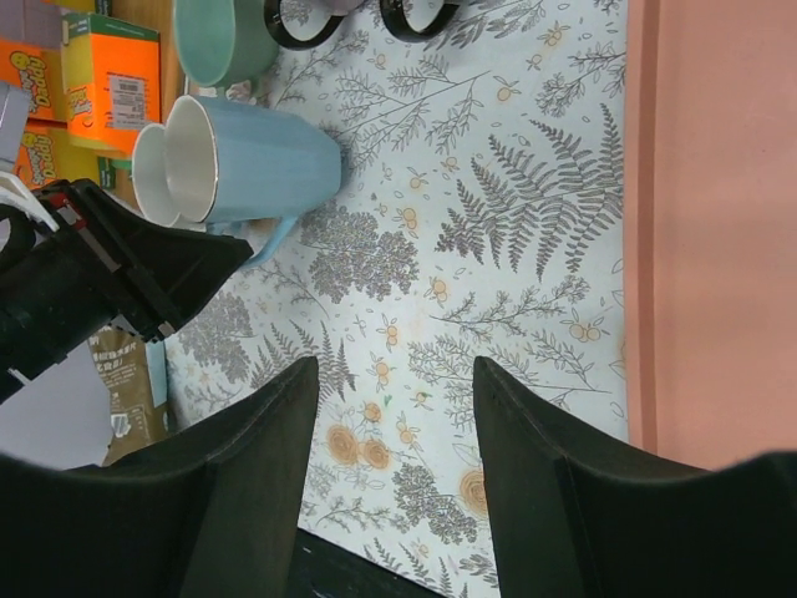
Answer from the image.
To get the mug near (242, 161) farther from the gripper, should someone slide it left or right in the camera image? Return JSON. -> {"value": "left"}
Someone who gets it wrong says the mug is on which side of the gripper in the camera view, left or right? Return JSON. -> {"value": "right"}
